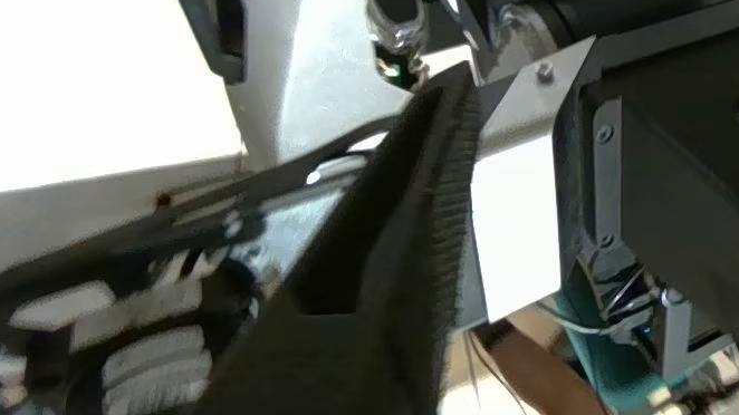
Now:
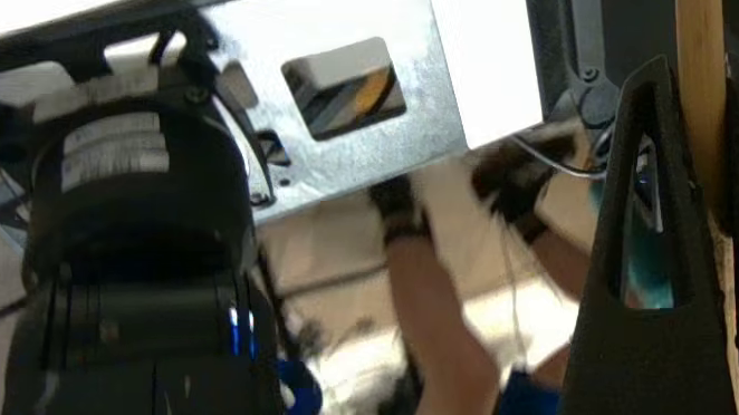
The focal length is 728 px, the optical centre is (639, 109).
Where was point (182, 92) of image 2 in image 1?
[225, 304]
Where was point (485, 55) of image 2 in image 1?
[512, 234]
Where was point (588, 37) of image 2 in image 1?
[608, 208]
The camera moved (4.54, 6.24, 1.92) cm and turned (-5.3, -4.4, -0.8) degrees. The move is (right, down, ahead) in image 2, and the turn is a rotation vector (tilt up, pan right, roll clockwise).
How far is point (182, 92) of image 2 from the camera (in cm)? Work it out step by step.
In image 1: (225, 304)
Lens distortion: small
Corrected for the turn = (225, 304) rotated by (5.3, 4.4, 0.8) degrees = (301, 222)
Shift in y = 222 - 92 = 130 px
Pixels from centre = 222 - 109 = 113 px
Depth = (focal length * move down - pixels from centre * move ahead) / shift = (728 * 6.24 - 113 * 1.92) / 130 = (4542.72 - 216.96) / 130 = 4325.76 / 130 = 33.3 cm
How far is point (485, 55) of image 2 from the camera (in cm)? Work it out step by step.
In image 1: (512, 234)
Lens distortion: small
Corrected for the turn = (512, 234) rotated by (5.3, 4.4, 0.8) degrees = (569, 163)
Shift in y = 163 - 55 = 108 px
Pixels from centre = 163 - 109 = 54 px
Depth = (focal length * move down - pixels from centre * move ahead) / shift = (728 * 6.24 - 54 * 1.92) / 108 = (4542.72 - 103.68) / 108 = 4439.04 / 108 = 41.1 cm
